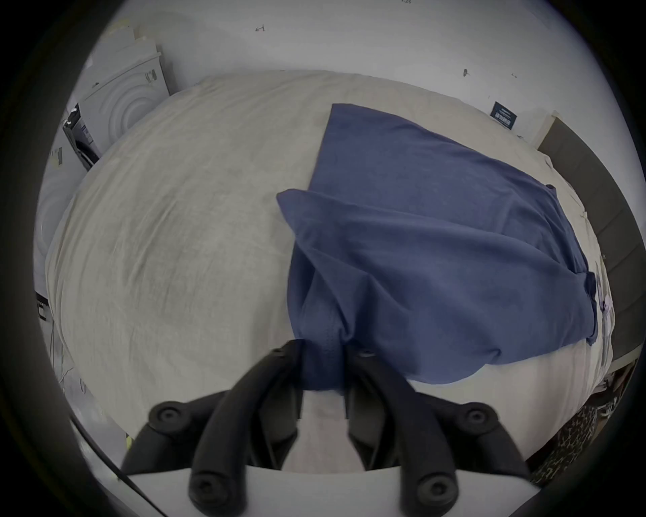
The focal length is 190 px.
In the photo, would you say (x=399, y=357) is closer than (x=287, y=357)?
No

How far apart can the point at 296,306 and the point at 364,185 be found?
148mm

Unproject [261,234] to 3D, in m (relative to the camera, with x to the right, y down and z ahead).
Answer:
(-0.050, -0.020, 0.147)

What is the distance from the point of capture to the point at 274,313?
12.1 centimetres

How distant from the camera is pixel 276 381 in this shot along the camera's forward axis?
0.078 m

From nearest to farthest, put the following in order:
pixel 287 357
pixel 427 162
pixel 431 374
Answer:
pixel 287 357 < pixel 431 374 < pixel 427 162

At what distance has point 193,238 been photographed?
0.144 m

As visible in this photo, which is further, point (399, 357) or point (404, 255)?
point (404, 255)

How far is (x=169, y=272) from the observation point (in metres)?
0.129

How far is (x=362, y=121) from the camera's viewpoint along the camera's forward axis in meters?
0.259

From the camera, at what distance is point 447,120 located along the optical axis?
313 millimetres

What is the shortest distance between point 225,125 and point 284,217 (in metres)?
0.240

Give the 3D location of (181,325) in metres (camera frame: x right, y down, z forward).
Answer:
(-0.107, 0.050, 0.112)

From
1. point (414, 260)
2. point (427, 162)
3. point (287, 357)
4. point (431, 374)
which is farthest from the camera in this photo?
point (427, 162)

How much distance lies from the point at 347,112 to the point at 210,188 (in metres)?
0.255

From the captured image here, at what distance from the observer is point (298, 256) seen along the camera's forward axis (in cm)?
14.9

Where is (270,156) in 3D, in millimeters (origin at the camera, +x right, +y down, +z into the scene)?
(-60, -117, 192)

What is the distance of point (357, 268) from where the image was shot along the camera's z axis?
6.24 inches

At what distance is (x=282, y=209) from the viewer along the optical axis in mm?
158

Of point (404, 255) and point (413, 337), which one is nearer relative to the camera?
point (413, 337)

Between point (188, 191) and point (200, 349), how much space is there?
16.7 centimetres

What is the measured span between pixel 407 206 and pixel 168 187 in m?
0.288

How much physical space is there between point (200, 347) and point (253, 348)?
0.042m
